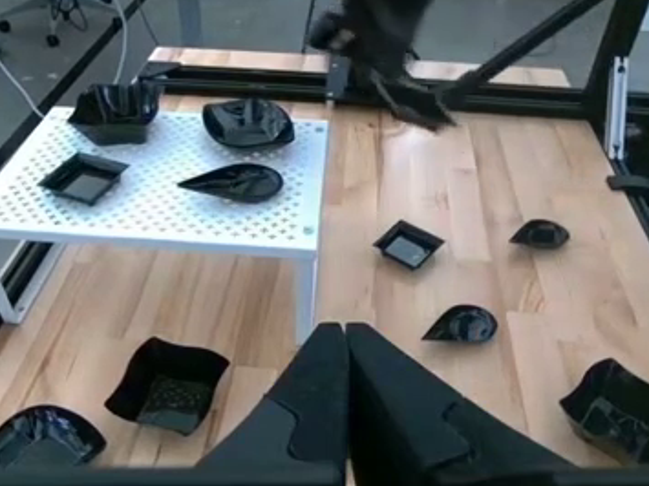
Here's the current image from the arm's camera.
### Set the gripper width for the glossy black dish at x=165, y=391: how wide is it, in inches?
About 3.3 inches

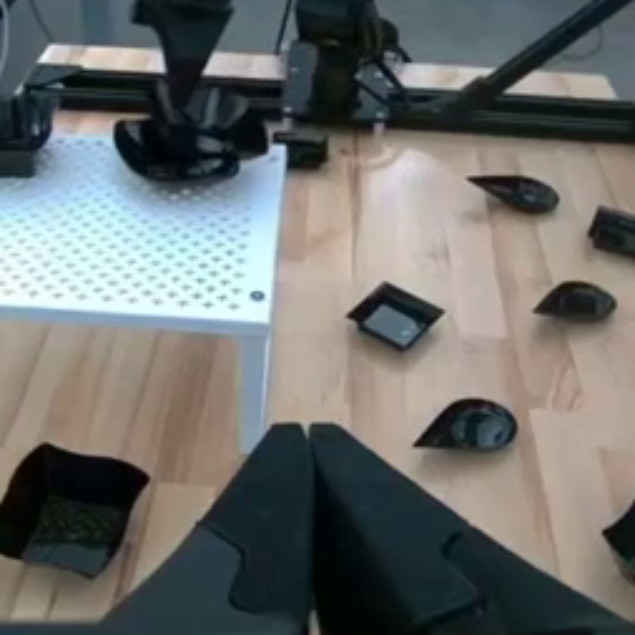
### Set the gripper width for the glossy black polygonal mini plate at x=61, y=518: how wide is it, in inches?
About 3.2 inches

